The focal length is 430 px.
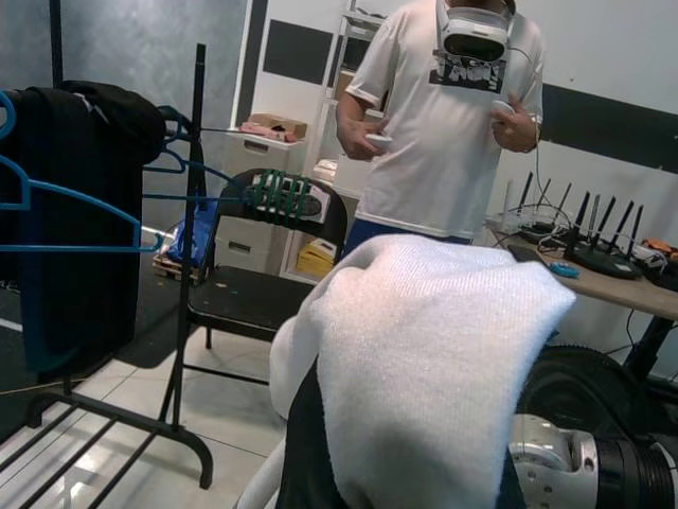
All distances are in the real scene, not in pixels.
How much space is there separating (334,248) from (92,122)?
1.437 meters

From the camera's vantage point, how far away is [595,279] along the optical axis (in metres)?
1.309

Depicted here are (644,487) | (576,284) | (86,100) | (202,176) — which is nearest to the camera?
(644,487)

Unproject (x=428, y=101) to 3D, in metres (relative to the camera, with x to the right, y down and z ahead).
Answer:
(0.209, -0.390, 1.099)

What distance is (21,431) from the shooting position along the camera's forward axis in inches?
42.55

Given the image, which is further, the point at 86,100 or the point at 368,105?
the point at 368,105

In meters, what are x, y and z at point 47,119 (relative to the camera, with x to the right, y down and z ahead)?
(-0.328, -0.149, 0.474)

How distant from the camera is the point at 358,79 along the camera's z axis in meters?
1.155

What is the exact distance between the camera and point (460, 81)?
107.6 cm

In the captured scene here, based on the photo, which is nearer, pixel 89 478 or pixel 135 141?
pixel 135 141

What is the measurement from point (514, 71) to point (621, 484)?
1019 millimetres

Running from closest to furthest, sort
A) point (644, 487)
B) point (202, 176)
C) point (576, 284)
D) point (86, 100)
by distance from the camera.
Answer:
point (644, 487) < point (86, 100) < point (202, 176) < point (576, 284)

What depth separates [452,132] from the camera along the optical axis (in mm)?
1104

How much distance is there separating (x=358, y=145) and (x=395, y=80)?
198mm

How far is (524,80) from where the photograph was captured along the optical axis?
109.7 centimetres

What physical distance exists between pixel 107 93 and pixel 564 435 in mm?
636

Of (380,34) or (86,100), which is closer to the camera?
(86,100)

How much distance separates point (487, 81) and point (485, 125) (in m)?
0.106

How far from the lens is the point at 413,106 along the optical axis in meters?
1.111

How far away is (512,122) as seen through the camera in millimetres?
1033

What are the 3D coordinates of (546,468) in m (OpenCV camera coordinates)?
(0.144, 0.154, 0.314)

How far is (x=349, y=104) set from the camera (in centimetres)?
116.3

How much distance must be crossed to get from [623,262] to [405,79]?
37.73 inches
